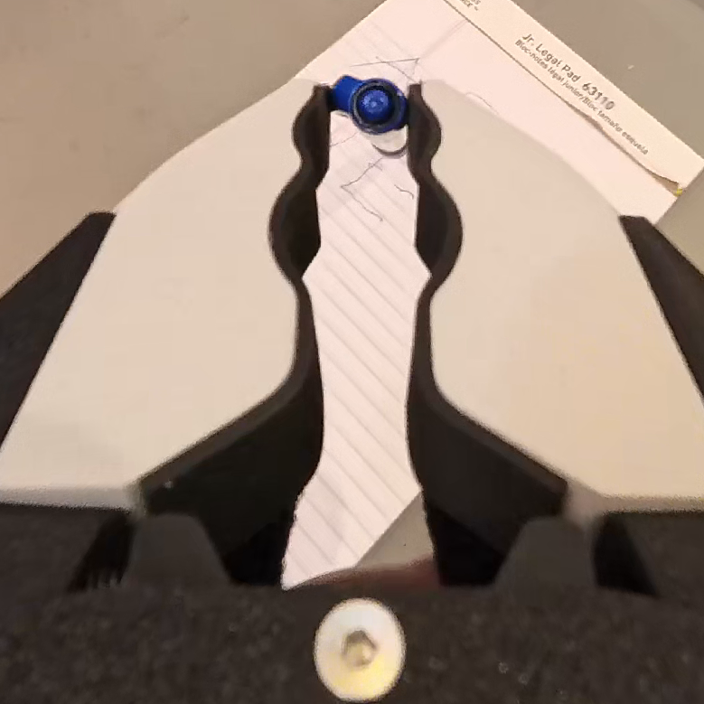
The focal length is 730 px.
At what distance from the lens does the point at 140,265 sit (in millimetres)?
87

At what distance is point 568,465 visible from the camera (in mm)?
70

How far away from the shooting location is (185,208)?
9.4cm

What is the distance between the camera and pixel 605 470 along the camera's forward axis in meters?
0.070

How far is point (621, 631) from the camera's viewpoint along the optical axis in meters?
0.057

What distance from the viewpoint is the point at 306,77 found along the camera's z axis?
0.250 metres
